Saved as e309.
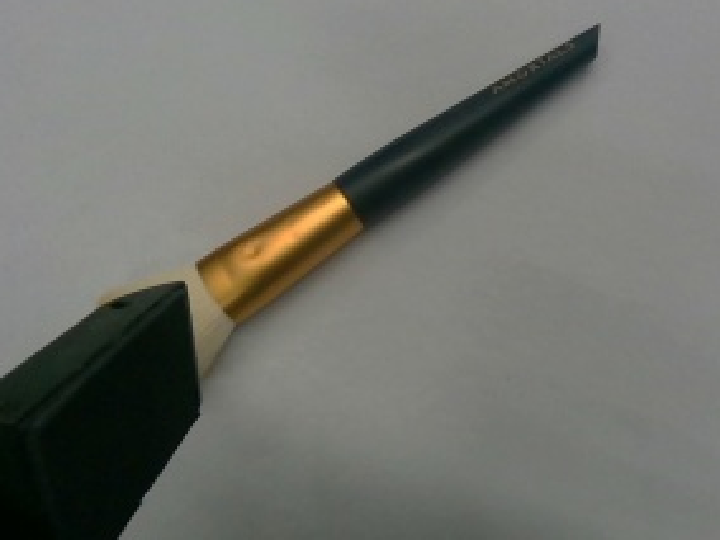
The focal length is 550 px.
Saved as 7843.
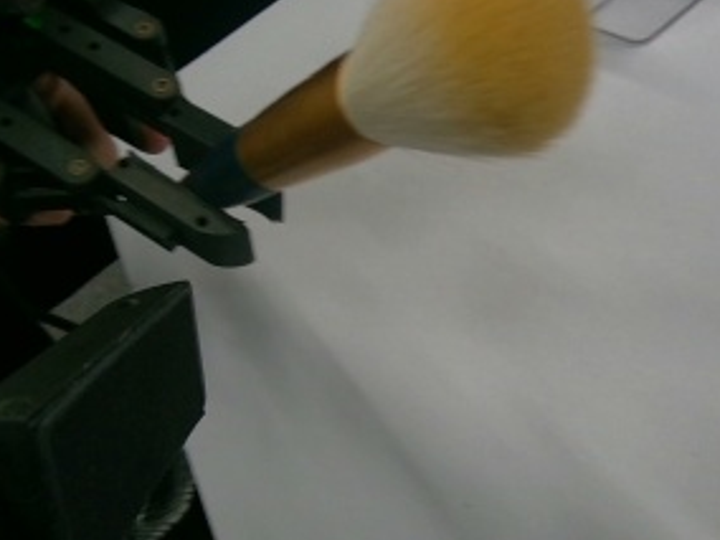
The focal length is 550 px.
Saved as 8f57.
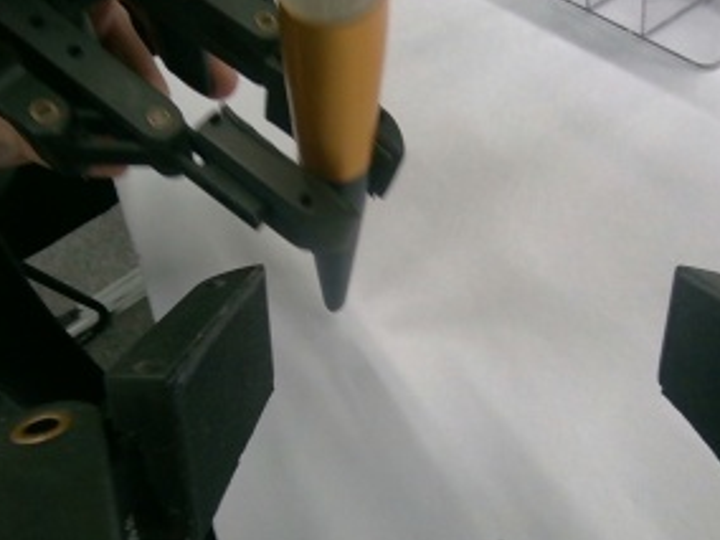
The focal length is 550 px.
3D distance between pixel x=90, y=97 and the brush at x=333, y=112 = 54mm.
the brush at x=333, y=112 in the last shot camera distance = 117mm.
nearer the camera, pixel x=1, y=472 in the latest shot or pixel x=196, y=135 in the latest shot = Pixel x=1, y=472 in the latest shot.
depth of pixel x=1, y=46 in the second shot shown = 174mm.
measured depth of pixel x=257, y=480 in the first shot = 159mm.
